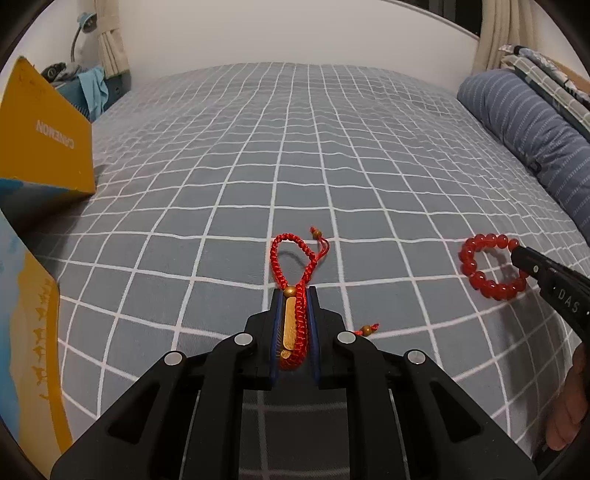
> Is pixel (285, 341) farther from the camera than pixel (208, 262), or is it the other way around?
pixel (208, 262)
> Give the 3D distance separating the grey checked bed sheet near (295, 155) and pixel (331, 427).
26.2 cm
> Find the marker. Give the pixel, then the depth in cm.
can't see any marker
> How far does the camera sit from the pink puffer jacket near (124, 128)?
not in view
